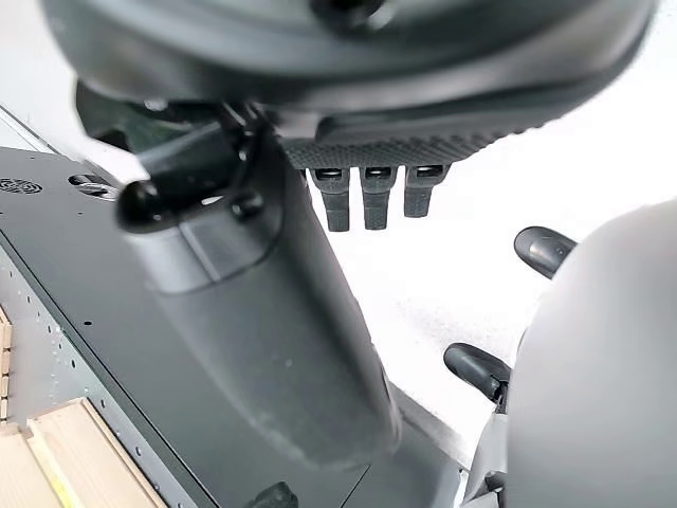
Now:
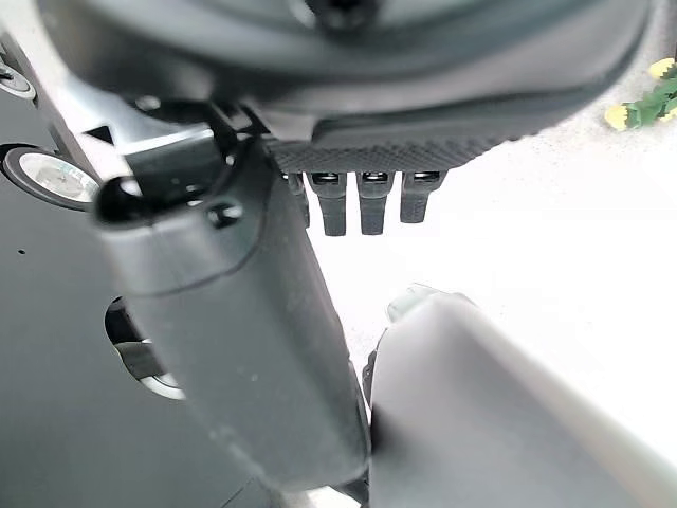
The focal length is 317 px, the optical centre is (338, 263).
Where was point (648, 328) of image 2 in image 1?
out of view
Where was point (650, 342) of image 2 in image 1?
out of view
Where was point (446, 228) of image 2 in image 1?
[496, 151]
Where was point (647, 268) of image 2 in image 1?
out of view
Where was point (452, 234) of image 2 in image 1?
[503, 154]
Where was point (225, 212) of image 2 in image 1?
moved
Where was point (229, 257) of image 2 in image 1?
moved
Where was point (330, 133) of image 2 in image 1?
on the gripper
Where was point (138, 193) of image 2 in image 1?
on the gripper
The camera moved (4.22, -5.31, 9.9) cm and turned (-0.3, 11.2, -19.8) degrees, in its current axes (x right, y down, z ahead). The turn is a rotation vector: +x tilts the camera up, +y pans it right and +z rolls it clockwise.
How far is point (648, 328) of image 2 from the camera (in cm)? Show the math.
In image 1: out of view, so can't triangulate
Depth ≈ 38.0 cm
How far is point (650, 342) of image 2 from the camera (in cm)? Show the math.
In image 1: out of view, so can't triangulate
Depth ≈ 37.9 cm
